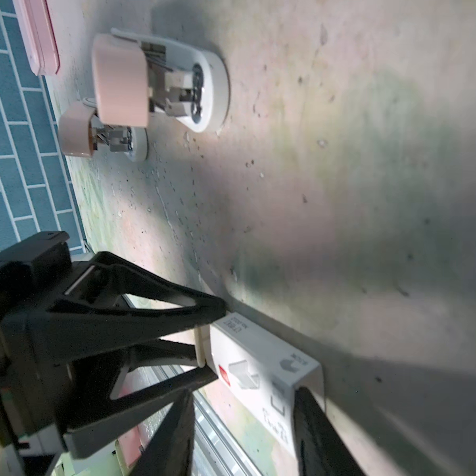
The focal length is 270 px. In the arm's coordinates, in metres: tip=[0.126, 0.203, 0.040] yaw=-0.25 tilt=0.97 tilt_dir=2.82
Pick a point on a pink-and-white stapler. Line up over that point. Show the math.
Pink-and-white stapler: at (157, 78)
Where the gripper would land: (263, 385)
Gap right in the picture ≈ -0.051 m
Gap up in the picture ≈ 0.097 m
Picture right, in the arm's axes = (cos(yaw), sin(yaw)) = (cos(-0.25), sin(-0.25)) = (0.969, -0.247)
Picture up, in the arm's axes = (-sin(yaw), cos(yaw)) = (0.247, 0.969)
Move = gap right * picture right + gap up * picture up = -0.051 * (0.969, -0.247) + 0.097 * (0.247, 0.969) = (-0.025, 0.107) m
New position = tip + move = (0.126, 0.203) + (-0.025, 0.107) = (0.101, 0.310) m
Length of the move = sqrt((-0.025)^2 + 0.107^2) = 0.110 m
Lined up to begin with (within 0.02 m)? 0.110 >= 0.02, so no
